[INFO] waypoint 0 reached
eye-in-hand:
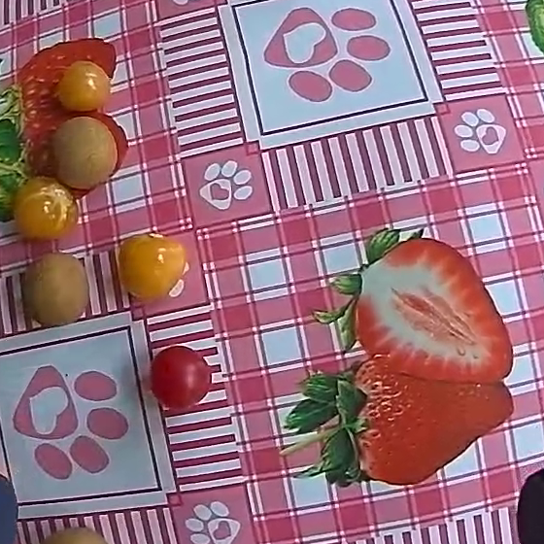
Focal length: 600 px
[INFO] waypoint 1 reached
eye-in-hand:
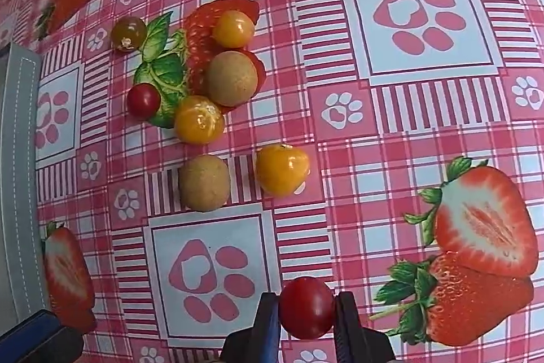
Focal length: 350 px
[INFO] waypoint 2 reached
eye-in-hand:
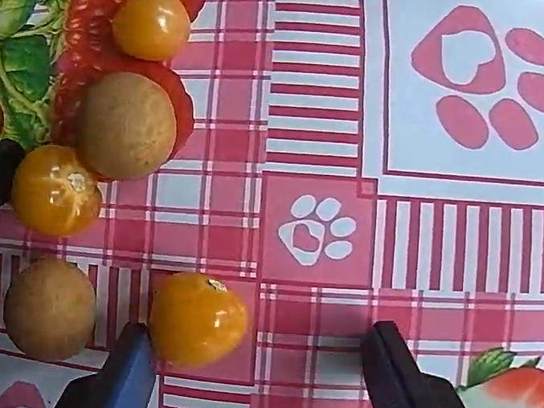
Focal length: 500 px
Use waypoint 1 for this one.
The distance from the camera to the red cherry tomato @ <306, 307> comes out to 11 centimeters.
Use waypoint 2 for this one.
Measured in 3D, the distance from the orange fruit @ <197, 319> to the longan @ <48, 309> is 4 centimeters.
